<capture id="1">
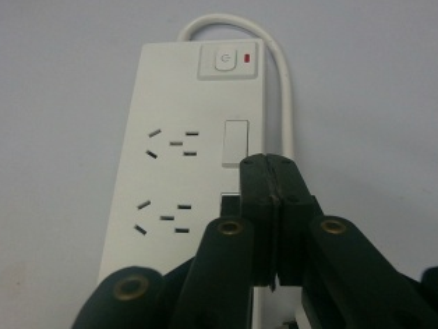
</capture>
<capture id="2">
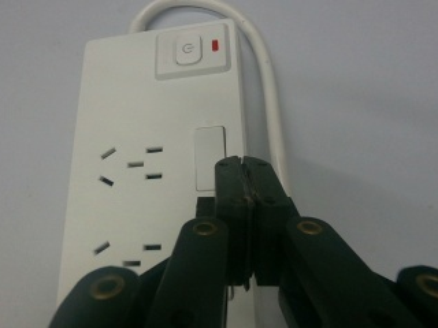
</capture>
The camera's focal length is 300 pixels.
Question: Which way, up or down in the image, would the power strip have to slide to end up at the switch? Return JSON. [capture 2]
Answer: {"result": "up"}

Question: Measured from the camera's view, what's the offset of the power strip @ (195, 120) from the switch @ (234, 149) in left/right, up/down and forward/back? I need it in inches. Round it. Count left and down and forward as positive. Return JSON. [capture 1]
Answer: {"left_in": 1, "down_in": -1, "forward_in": 0}

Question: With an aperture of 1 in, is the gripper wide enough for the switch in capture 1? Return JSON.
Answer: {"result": true}

